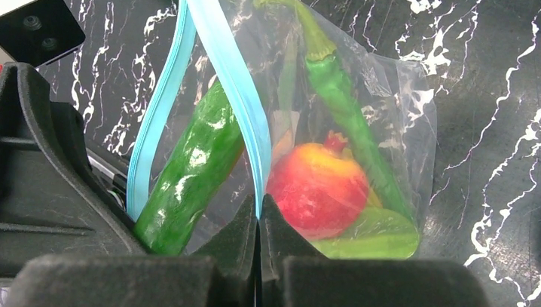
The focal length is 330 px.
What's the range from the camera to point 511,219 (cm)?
That's 28.4 cm.
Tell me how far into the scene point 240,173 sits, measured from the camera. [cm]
I'd say 40.7 cm.
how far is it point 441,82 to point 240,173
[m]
The distance is about 0.237 m.
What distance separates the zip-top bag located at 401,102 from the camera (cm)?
Close to 31.5 cm.
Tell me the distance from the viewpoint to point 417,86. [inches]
About 12.1 in from the camera.
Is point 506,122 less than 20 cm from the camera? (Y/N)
N
